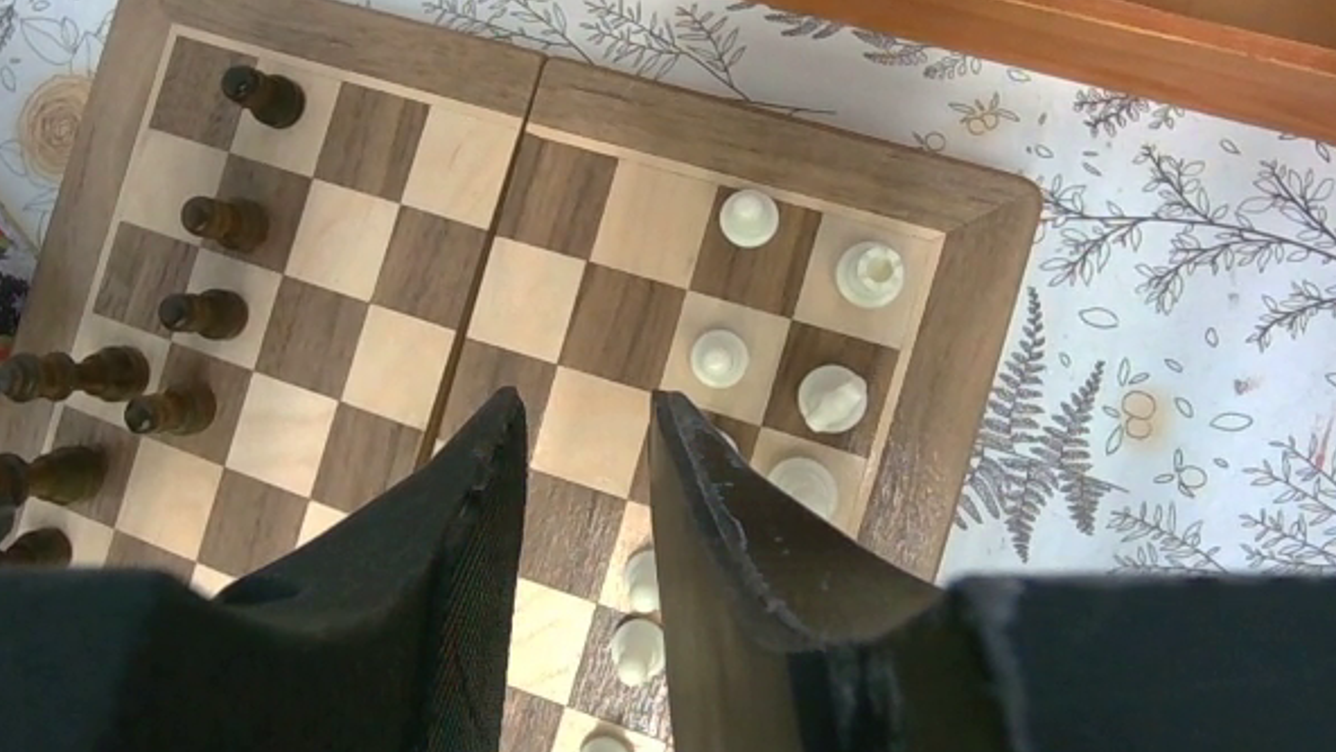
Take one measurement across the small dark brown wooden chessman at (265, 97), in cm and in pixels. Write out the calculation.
Real size ≈ 2.5 cm
Edges: (222, 83), (302, 109)
Size in the image = √((302 − 222)² + (109 − 83)²) = 84 px
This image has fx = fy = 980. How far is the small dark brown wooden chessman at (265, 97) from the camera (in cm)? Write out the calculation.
Distance = focal length × real size ÷ size in the image = 980 × 2.5 ÷ 84 = 29.2 cm
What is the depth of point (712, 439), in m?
0.118
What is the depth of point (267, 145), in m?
0.298
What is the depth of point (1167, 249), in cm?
27.6
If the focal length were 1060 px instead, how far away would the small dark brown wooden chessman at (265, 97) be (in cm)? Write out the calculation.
Distance = focal length × real size ÷ size in the image = 1060 × 2.5 ÷ 84 = 31.5 cm
